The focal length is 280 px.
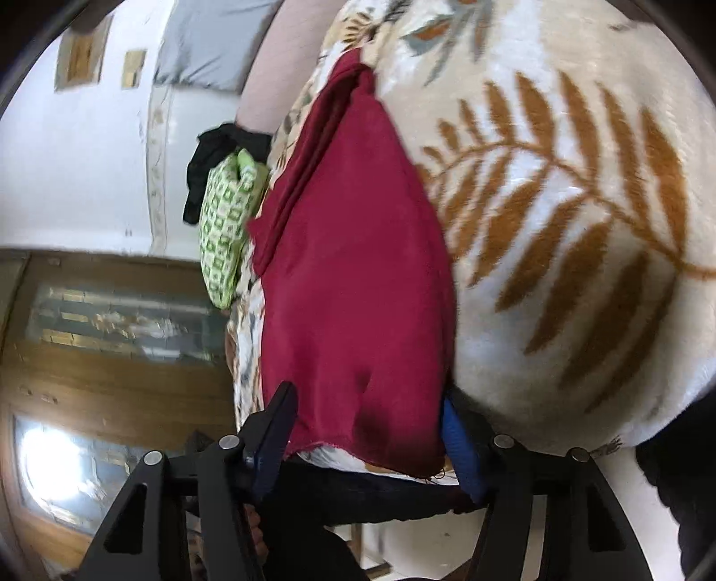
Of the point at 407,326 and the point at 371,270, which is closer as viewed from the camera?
the point at 407,326

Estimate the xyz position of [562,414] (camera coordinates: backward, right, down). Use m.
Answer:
(-0.073, 0.070, 0.034)

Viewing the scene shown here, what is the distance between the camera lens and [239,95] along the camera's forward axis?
67.0cm

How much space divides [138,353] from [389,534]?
4.356ft

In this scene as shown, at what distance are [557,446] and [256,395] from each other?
47.7 centimetres

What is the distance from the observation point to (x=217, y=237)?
2.365 ft

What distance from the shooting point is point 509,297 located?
0.090 m

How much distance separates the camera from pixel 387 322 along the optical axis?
137 mm

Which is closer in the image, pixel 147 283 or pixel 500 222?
pixel 500 222

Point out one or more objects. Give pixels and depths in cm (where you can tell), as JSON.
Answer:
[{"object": "black cloth", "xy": [219, 157], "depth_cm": 68.7}, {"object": "wooden cabinet", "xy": [103, 367]}, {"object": "green patterned cloth", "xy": [228, 224], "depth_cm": 69.2}]

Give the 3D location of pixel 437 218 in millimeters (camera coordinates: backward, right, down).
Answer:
(-123, 37, -47)

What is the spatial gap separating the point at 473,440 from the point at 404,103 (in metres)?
0.215

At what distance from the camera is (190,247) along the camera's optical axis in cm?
133.3

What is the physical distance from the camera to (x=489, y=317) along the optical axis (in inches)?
3.85

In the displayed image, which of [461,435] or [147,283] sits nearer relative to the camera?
[461,435]

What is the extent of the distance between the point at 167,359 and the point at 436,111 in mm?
1423

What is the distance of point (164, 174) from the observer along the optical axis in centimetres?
88.6

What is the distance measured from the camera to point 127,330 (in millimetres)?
1023
